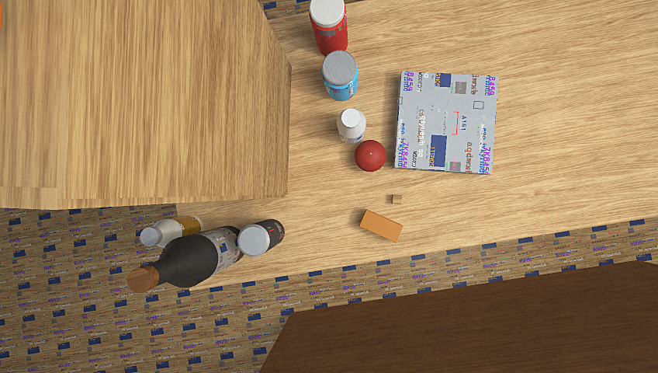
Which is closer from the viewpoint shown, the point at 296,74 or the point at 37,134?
the point at 37,134

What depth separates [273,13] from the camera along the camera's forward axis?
1.67 meters

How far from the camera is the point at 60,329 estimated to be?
5.618 feet

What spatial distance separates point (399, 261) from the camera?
1604mm

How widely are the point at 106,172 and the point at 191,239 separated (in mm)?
364

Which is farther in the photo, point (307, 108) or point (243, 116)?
point (307, 108)

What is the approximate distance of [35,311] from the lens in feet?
5.65

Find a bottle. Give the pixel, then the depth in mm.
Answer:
(171, 230), 620 mm

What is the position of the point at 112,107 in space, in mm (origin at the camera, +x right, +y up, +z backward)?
(-119, 43, -204)

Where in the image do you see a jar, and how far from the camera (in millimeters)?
(340, 75), 613 millimeters

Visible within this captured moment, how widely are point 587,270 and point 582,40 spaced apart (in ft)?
3.87

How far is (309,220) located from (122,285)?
4.540 feet

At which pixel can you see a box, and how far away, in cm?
(380, 225), 68.1 cm

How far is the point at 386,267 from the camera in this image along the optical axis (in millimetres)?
1607

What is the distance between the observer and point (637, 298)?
3.782 ft

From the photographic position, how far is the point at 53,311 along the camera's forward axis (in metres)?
1.72

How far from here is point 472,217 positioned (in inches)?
27.61

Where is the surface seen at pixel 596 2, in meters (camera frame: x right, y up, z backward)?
(0.499, 0.343, -0.692)

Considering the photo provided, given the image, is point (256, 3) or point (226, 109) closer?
point (226, 109)

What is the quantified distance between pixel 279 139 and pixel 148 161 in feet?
1.34
